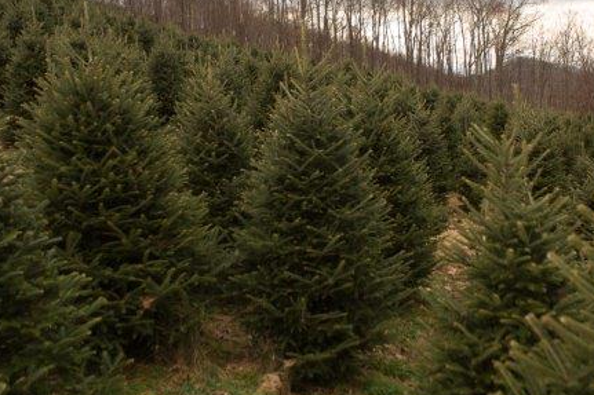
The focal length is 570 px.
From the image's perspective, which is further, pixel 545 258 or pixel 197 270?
pixel 197 270

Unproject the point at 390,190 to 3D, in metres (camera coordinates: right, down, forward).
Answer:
(1.41, -0.11, 8.43)

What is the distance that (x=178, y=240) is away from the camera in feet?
19.2

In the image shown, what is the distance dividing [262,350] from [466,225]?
3.03 meters

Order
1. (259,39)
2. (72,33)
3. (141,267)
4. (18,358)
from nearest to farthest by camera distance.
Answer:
1. (18,358)
2. (141,267)
3. (72,33)
4. (259,39)

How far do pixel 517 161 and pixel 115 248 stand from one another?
12.1ft

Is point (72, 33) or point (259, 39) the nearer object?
point (72, 33)

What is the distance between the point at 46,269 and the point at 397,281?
390 centimetres

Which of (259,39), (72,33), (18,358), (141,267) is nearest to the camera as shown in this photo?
(18,358)

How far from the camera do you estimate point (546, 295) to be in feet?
12.4

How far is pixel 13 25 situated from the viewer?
17908 millimetres

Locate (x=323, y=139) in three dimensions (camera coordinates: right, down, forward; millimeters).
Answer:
(289, -616, 6030)

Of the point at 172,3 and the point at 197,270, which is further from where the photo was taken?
the point at 172,3

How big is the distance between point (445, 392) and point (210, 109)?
5.86 m

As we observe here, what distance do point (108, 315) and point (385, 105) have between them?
538 cm

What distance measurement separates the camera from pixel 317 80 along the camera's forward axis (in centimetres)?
667

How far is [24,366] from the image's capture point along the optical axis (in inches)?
143

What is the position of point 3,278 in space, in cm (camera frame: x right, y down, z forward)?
(-166, 45, 357)

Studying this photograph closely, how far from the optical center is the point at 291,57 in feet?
55.6

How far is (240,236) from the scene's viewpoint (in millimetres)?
6163

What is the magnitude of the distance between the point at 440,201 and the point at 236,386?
25.3 feet

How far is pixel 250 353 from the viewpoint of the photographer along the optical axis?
6.57 m

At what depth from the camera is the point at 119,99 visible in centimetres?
566
